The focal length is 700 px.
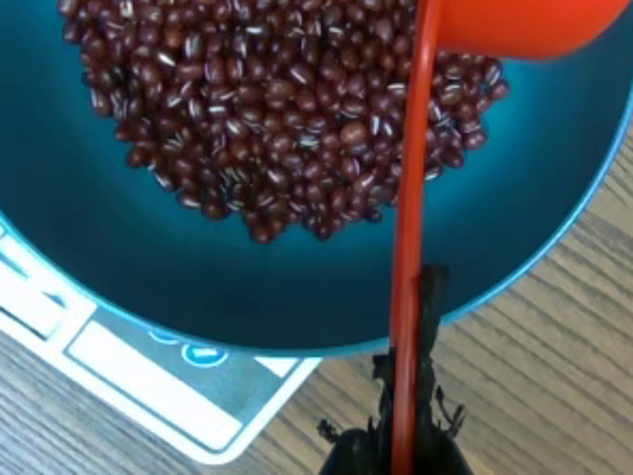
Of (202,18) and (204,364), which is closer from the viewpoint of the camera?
(202,18)

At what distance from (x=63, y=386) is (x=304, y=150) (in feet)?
0.454

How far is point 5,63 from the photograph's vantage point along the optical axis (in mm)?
182

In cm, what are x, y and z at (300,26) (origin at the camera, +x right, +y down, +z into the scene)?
(-0.4, -6.1, 20.2)

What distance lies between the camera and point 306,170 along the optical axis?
211 mm

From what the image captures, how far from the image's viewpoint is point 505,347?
0.904ft

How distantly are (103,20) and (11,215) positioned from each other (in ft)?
0.213

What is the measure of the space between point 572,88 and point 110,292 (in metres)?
0.128

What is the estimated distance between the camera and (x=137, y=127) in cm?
20.8

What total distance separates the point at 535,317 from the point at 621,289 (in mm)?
38

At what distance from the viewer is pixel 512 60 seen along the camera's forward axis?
20.8 cm

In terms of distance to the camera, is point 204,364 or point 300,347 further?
point 204,364

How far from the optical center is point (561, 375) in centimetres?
27.7

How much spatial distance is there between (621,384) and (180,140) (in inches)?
7.94

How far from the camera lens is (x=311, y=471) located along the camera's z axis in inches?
11.14

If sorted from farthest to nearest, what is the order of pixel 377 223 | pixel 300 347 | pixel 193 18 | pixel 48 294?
pixel 48 294 → pixel 377 223 → pixel 193 18 → pixel 300 347

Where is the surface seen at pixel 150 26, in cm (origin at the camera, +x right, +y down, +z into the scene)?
(-4.5, -5.8, 19.7)

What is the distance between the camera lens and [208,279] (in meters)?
0.196

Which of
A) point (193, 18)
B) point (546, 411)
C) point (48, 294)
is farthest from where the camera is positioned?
point (546, 411)

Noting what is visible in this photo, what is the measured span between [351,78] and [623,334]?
0.163 meters

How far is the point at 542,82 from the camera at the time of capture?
19.4 centimetres

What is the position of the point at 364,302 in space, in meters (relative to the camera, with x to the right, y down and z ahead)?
(0.013, 0.017, 0.187)
